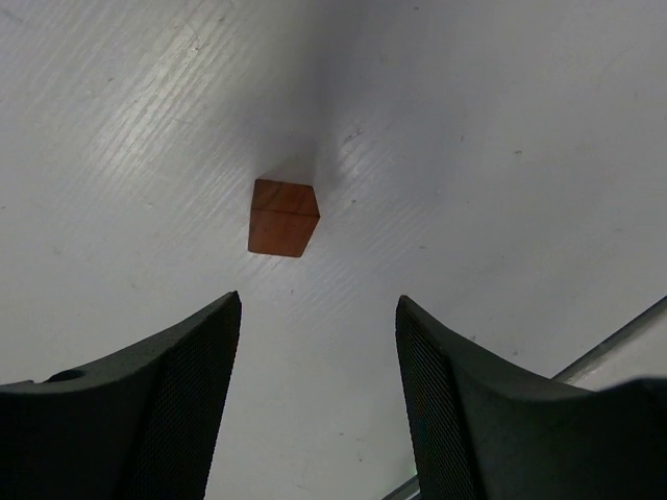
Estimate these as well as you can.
how wide is the reddish-brown wedge block at x=283, y=210, more than 0.73 in? -> yes
